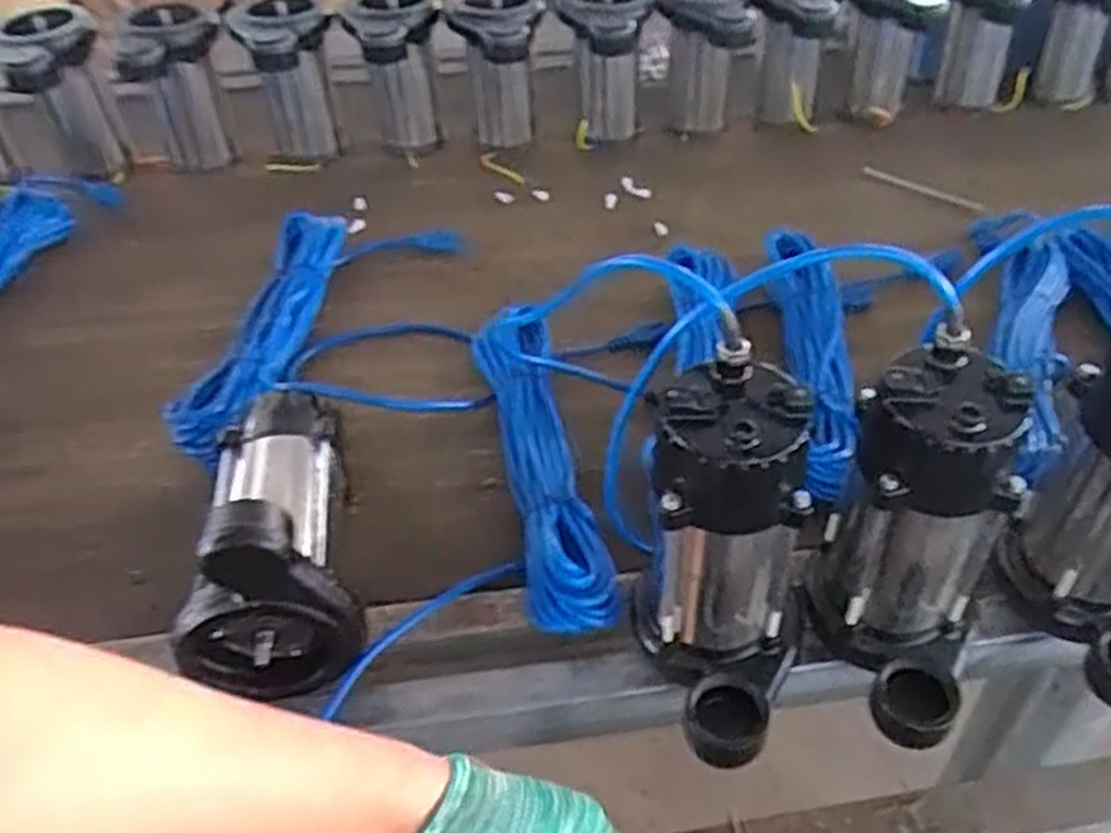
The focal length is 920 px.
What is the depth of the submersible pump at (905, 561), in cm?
58.5
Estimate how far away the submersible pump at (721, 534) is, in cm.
58.4
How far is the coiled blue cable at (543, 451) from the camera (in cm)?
75.8
